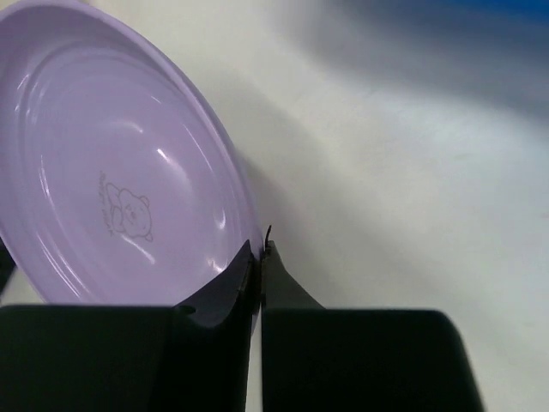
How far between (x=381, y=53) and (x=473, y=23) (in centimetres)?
5.9

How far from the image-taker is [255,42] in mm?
263

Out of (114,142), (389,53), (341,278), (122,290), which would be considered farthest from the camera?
(341,278)

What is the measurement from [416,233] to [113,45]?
22.4cm

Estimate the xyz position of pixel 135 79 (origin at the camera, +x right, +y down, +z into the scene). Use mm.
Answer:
(-67, -63, 160)

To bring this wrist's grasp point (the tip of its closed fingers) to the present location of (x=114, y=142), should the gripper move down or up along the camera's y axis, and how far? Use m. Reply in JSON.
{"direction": "up", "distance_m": 0.054}

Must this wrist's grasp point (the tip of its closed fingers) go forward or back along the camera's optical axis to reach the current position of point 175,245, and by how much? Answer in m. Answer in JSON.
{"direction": "forward", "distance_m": 0.038}

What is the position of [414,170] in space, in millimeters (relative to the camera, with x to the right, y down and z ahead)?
(102, -30, 244)

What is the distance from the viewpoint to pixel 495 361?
0.247 meters

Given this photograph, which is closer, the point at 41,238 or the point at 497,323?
the point at 41,238

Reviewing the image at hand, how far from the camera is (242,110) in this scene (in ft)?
0.901

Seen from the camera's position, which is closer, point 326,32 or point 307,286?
point 326,32

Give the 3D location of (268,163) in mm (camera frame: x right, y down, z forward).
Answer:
(-6, -39, 275)

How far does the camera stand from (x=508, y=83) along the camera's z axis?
21.9 cm

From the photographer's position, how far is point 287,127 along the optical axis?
0.266 metres

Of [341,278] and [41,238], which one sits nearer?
[41,238]

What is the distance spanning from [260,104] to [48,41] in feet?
0.482

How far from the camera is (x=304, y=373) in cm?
3.0

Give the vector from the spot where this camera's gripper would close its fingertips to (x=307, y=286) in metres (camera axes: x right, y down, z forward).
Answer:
(0.034, 0.046, 0.133)

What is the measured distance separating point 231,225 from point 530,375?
0.247 m

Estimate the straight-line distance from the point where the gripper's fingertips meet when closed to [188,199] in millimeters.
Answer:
51

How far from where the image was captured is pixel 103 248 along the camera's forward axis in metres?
0.209

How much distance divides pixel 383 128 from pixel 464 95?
0.057 meters

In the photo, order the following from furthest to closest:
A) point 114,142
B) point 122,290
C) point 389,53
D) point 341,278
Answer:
point 341,278 > point 389,53 > point 122,290 > point 114,142

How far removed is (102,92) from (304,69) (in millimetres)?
148

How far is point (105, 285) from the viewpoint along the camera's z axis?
8.42 inches

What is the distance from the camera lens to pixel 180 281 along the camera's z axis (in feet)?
0.631
